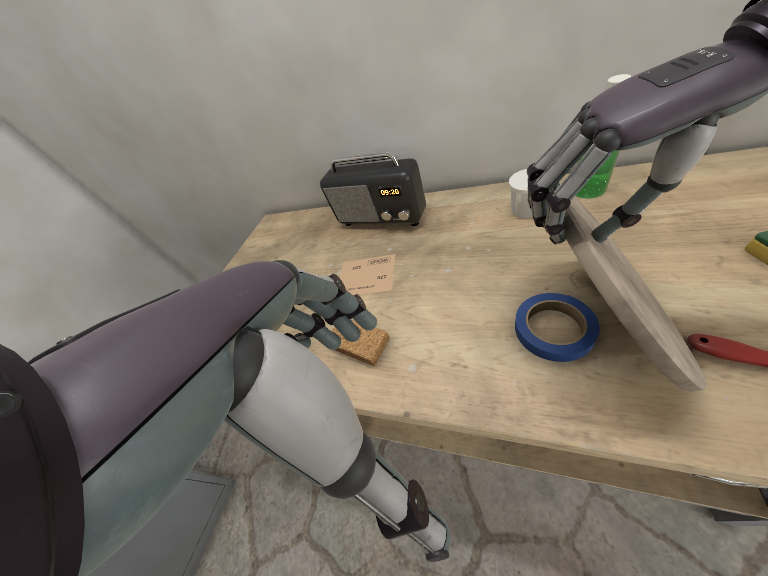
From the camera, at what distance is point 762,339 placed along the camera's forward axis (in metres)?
0.36

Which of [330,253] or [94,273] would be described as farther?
[94,273]

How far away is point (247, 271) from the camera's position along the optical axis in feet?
0.33

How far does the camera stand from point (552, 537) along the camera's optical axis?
90.5cm

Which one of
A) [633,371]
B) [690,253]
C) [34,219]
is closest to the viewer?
[633,371]

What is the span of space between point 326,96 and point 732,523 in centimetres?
161.3

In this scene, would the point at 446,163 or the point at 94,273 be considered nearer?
the point at 446,163

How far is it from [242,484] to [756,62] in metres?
1.80

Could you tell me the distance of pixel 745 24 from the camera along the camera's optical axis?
180 mm

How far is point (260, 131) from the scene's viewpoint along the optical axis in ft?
2.56

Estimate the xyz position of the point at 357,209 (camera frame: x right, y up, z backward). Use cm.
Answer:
(-7.0, 20.8, -73.0)

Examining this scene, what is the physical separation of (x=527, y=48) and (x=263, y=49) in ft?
1.84

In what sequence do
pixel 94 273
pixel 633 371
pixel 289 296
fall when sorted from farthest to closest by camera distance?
pixel 94 273 → pixel 633 371 → pixel 289 296

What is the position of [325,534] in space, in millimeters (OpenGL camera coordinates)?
(-230, -971, -1087)

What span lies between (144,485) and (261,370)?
0.03m

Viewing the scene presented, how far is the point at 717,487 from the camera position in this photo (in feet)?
2.32

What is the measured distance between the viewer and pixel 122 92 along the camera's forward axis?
2.566 feet

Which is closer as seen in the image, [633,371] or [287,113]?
[633,371]

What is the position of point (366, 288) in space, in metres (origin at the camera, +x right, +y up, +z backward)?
(-0.040, -0.001, -0.633)

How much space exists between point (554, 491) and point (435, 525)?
3.932 feet

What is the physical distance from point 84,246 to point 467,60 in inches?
61.99

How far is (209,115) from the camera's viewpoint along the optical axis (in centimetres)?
77.7

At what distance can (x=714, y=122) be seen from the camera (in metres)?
0.20
